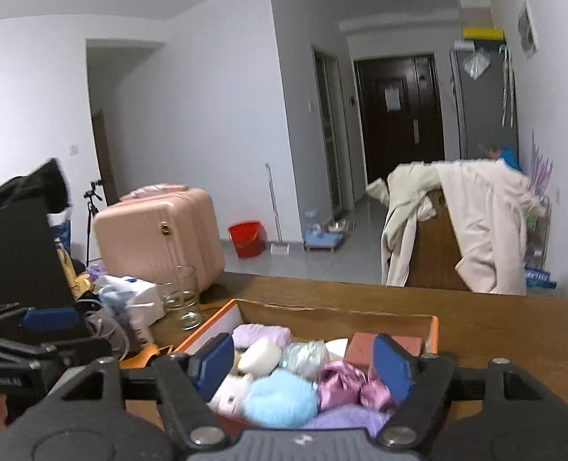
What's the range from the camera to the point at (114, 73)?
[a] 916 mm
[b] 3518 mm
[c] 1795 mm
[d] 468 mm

[b]

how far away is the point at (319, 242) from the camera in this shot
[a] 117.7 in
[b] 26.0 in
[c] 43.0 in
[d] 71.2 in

[a]

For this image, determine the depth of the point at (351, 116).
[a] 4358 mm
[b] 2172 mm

[a]

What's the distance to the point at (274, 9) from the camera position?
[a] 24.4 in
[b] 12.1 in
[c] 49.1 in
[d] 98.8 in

[d]

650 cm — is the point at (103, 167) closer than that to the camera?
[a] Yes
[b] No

[a]

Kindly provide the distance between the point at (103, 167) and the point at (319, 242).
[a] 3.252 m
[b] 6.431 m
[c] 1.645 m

[a]

